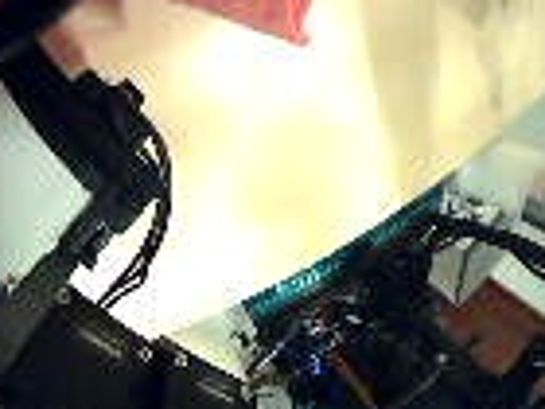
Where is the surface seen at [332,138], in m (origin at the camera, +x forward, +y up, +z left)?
(0.216, 0.048, -0.046)

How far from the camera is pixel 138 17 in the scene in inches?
4.81

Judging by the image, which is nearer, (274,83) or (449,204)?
(274,83)

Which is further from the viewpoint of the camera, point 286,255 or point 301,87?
point 286,255

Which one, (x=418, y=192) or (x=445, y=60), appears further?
(x=418, y=192)

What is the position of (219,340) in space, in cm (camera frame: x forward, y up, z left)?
(28.5, -13.6, 4.9)

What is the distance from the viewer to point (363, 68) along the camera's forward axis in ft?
0.645

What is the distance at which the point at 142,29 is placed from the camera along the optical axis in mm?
126

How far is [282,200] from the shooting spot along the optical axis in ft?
0.741

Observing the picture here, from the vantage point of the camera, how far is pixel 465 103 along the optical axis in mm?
275

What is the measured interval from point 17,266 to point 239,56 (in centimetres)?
20.8

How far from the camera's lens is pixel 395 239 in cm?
41.9

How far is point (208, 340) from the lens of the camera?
0.275m

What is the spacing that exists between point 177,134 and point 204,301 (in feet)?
0.490

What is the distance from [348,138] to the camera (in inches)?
8.80

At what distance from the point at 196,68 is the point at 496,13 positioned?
34.0 cm

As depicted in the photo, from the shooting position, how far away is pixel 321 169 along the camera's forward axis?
0.227 meters

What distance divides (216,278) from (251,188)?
3.29 inches

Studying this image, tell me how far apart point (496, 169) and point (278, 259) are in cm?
31.2

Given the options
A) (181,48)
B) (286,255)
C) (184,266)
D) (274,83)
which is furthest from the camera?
(286,255)

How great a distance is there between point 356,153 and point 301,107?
7.0 centimetres

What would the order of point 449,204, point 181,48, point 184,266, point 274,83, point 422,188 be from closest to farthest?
point 181,48
point 274,83
point 184,266
point 422,188
point 449,204

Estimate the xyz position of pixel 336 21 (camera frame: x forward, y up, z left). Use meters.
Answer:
(0.169, 0.119, -0.045)
